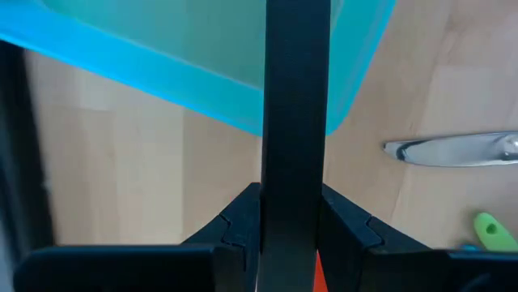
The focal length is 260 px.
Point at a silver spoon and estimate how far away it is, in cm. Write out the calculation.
Pixel: (453, 150)
Edge pixels: (450, 134), (452, 167)
Apparent size = sqrt((452 - 450)^2 + (167 - 134)^2) = 33 px
Real size ≈ 2.0 cm
Depth = focal length * real size / apparent size = 260 * 2.0 / 33 = 15.8 cm
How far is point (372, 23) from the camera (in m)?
0.14
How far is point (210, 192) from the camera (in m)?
0.17
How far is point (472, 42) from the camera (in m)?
0.14
